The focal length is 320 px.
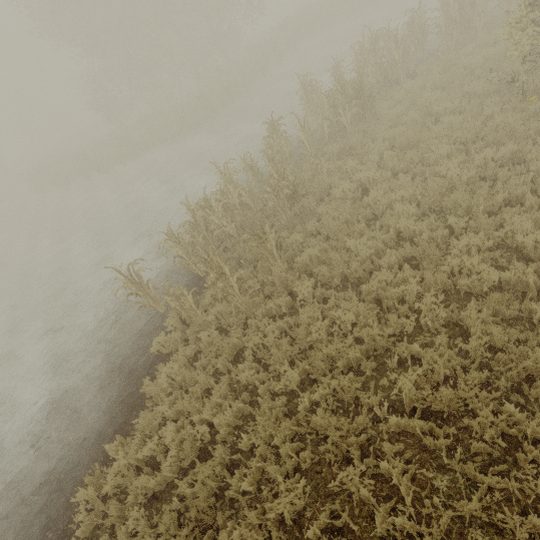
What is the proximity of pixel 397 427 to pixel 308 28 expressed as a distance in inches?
1261

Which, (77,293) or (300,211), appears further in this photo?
(77,293)

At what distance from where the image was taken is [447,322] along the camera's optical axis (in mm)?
5629

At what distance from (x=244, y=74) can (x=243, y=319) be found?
22.1 metres

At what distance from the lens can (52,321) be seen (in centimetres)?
1191

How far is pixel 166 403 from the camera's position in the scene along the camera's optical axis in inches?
248

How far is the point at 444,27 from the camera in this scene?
1383cm

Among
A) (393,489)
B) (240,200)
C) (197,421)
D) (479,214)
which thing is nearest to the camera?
(393,489)

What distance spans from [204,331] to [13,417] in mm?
6513

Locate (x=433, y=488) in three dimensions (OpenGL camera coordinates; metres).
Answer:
(2.12, -2.85, -4.07)

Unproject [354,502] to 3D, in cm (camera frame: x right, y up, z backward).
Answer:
(116, -321, -426)

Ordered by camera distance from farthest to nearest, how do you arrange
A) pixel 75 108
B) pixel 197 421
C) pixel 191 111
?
pixel 75 108 → pixel 191 111 → pixel 197 421

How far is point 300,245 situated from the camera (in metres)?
8.51

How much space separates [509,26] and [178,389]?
452 inches

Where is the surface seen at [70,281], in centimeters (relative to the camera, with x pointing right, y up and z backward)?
(-884, -53, -1386)

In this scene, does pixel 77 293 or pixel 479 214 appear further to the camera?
pixel 77 293

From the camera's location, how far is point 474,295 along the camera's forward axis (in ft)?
18.9

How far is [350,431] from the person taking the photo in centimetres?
462

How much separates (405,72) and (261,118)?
25.8 ft

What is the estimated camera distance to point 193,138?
2168 cm

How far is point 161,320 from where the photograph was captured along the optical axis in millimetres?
8995

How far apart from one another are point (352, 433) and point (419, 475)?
99cm
